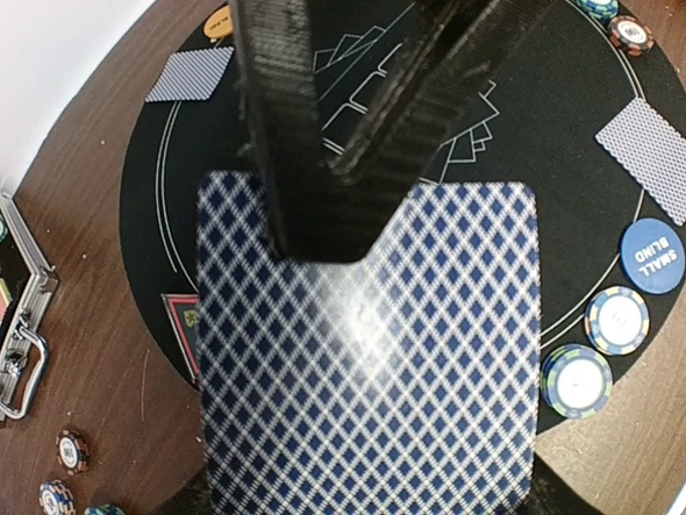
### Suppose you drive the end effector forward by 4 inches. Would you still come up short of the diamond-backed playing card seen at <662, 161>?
Yes.

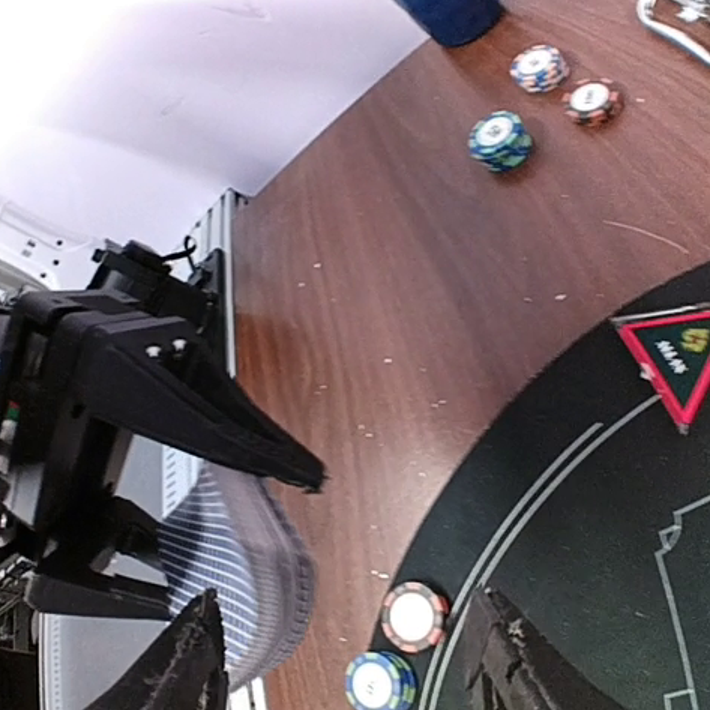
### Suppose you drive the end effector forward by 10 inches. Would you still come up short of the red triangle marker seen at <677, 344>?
No.

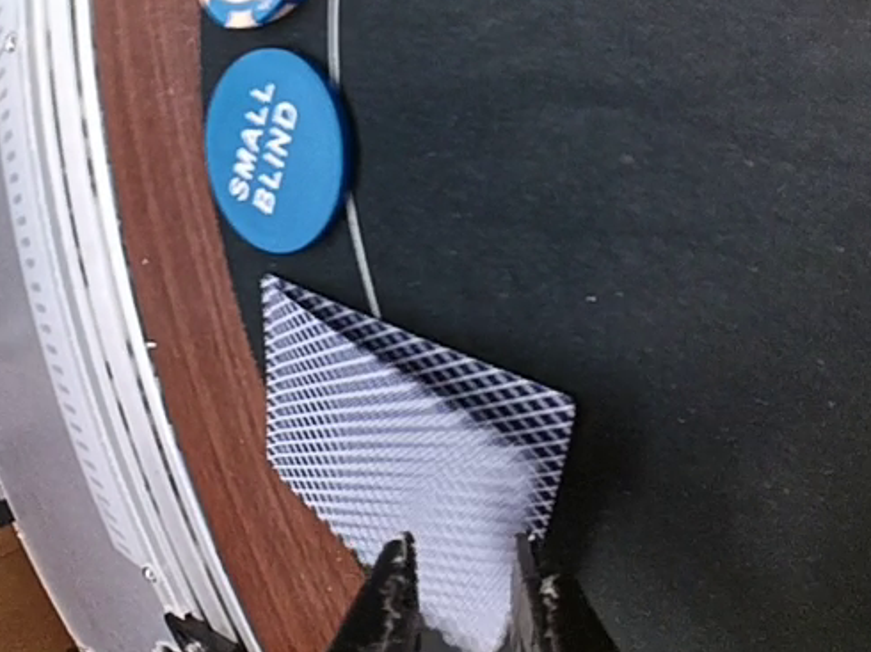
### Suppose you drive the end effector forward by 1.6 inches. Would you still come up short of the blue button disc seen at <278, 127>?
Yes.

